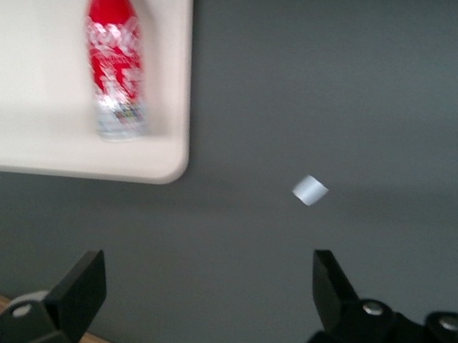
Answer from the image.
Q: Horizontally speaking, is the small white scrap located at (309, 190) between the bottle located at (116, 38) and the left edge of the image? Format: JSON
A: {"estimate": "no"}
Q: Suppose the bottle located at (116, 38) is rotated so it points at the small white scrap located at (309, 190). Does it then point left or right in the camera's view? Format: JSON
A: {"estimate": "right"}
